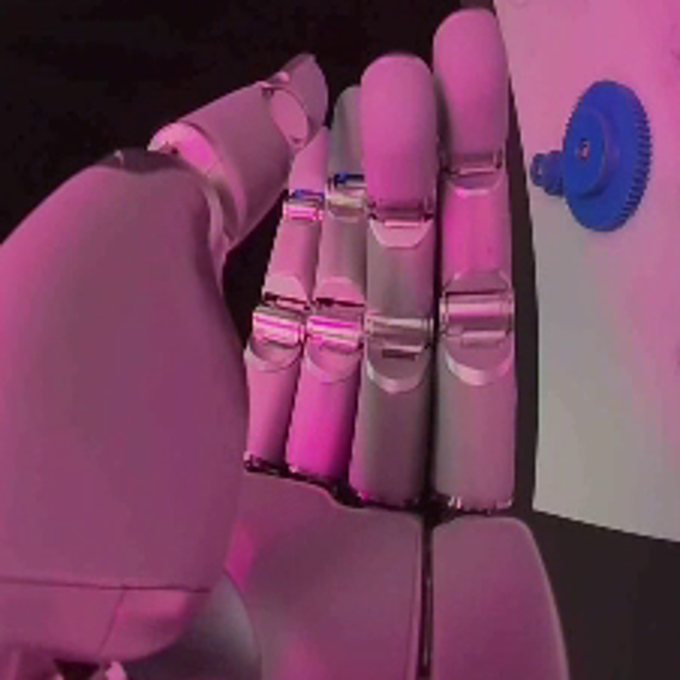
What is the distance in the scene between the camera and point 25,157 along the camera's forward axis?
0.59m

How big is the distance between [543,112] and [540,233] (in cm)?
6.6

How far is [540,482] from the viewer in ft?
0.88

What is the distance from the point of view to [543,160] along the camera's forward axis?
0.24 metres

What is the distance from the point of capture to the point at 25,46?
611mm

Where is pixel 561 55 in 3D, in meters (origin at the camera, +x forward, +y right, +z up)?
(0.234, 0.156, 0.135)

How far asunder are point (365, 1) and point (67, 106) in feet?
2.17

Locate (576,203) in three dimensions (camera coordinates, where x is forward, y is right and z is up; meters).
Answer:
(0.216, 0.136, 0.053)

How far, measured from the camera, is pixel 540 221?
281 millimetres

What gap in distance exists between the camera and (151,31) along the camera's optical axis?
0.67m

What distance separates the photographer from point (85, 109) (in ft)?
2.06

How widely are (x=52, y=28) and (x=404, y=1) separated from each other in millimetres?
801

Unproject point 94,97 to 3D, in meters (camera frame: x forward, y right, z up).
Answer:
(0.634, -0.463, 0.373)

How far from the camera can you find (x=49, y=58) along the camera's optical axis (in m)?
0.62

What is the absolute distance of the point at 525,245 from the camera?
306mm
